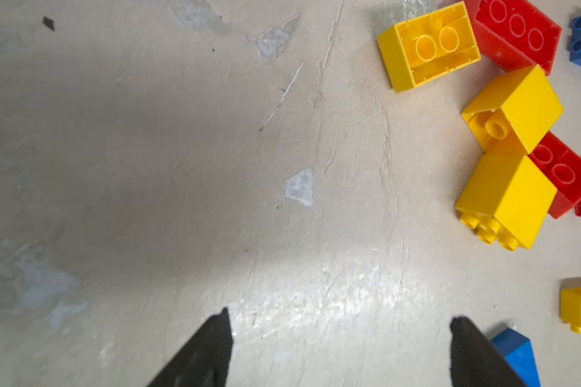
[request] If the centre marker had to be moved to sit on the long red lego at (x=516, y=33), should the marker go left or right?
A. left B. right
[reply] B
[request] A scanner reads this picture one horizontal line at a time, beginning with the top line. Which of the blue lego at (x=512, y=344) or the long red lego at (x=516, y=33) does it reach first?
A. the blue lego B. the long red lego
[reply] B
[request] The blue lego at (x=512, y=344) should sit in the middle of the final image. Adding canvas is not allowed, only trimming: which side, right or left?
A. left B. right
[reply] A
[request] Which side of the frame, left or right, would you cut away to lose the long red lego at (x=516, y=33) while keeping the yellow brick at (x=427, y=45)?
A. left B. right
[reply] B
